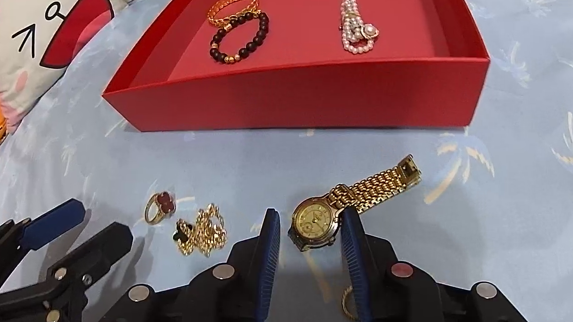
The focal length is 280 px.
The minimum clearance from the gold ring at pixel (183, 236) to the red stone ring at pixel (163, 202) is 0.8 cm.
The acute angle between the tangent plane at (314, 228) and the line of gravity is 82 degrees.
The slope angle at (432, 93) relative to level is 85 degrees.
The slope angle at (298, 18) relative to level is 6 degrees.
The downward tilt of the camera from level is 53 degrees.
